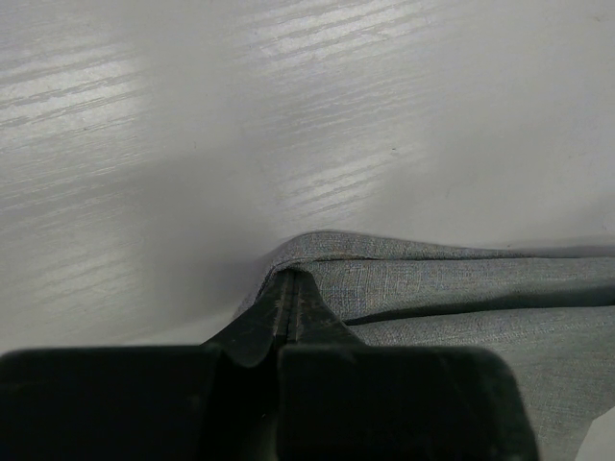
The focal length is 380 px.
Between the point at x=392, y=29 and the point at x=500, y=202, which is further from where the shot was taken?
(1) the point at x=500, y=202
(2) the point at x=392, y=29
1

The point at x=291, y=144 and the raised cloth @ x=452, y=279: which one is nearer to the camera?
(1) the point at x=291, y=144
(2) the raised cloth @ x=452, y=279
1

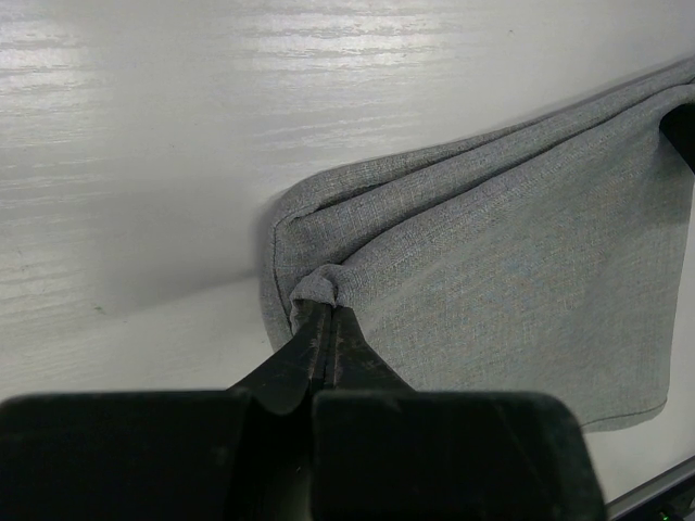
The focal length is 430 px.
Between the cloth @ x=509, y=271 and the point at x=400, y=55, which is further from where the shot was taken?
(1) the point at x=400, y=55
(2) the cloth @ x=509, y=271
2

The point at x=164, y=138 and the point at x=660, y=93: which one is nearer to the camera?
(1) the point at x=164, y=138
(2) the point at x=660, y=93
1

